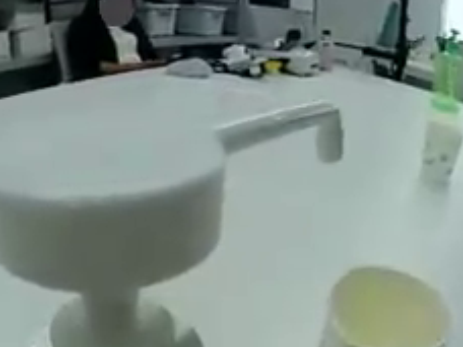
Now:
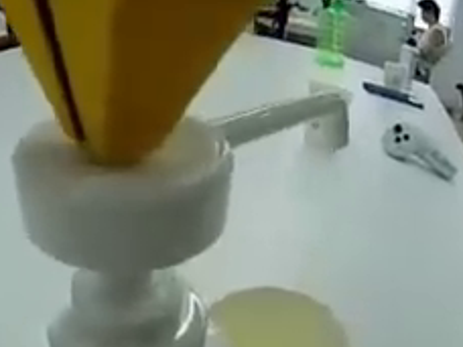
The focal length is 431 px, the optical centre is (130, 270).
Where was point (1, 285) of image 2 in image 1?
hidden
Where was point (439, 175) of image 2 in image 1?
out of view
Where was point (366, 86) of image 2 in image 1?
out of view
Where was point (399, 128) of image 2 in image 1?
out of view
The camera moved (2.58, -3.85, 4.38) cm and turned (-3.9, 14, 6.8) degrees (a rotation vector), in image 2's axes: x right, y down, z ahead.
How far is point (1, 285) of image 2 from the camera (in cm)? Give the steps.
In image 1: hidden, so can't triangulate
Estimated depth ≈ 33.3 cm
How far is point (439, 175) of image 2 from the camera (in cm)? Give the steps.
In image 1: out of view, so can't triangulate
Estimated depth ≈ 55.6 cm
